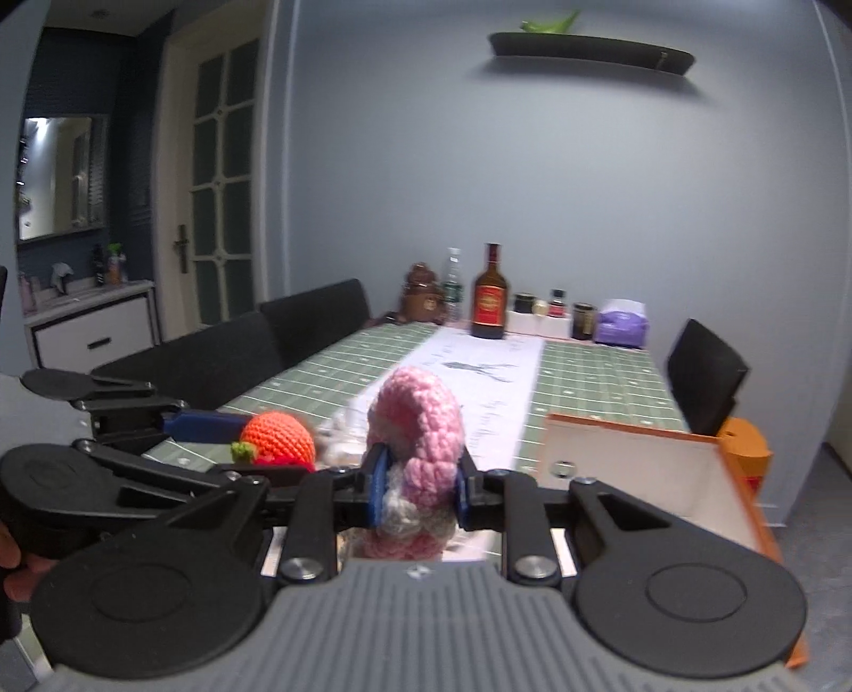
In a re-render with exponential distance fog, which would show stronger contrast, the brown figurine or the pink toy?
the pink toy

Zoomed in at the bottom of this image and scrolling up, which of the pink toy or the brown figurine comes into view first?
the pink toy

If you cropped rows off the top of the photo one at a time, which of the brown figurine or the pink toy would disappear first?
the brown figurine

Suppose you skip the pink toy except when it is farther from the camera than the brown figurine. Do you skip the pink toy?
yes

